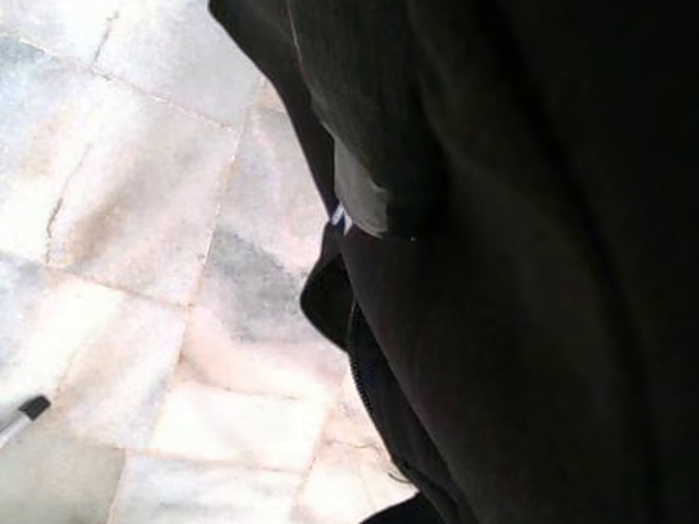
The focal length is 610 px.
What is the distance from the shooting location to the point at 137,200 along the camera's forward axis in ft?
2.763

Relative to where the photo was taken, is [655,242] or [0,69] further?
[0,69]

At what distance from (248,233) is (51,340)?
33.4 centimetres

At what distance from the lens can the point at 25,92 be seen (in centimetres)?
78.1

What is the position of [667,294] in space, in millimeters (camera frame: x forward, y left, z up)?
(75, -42, -4)

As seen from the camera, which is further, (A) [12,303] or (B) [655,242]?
(A) [12,303]

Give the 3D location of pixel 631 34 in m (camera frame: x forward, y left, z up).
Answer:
(0.074, -0.036, 0.029)

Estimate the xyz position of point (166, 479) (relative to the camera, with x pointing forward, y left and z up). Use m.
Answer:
(1.016, 0.302, -0.361)

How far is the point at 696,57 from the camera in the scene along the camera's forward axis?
0.071 metres

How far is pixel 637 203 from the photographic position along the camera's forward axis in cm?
7.7

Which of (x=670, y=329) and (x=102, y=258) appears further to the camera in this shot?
(x=102, y=258)

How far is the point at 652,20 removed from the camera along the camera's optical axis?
0.073 meters

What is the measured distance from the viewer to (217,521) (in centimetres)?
105.9

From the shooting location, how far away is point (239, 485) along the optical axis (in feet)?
3.394

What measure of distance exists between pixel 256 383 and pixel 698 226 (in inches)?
36.59

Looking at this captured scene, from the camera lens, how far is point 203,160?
0.828 meters

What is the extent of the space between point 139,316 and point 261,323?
0.175 m

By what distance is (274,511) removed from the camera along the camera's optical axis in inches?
41.85

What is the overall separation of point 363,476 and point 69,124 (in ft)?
2.348

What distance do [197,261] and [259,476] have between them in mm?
400

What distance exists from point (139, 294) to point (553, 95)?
34.60 inches
